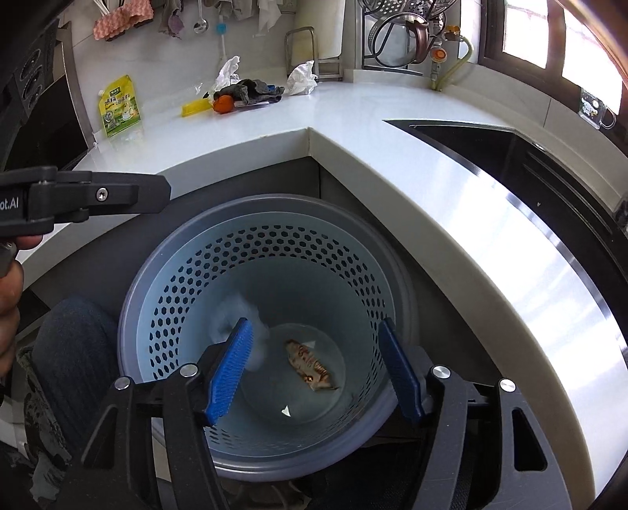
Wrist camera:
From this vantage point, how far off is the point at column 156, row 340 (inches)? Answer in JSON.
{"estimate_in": 8.1}
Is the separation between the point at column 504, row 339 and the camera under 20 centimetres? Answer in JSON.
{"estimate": true}
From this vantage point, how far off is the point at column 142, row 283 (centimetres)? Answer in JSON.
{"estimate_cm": 20.0}
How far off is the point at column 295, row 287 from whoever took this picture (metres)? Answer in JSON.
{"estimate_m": 0.356}
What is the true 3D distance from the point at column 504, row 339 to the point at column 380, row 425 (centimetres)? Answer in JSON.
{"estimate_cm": 9.0}
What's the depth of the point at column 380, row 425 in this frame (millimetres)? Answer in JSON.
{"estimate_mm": 123}
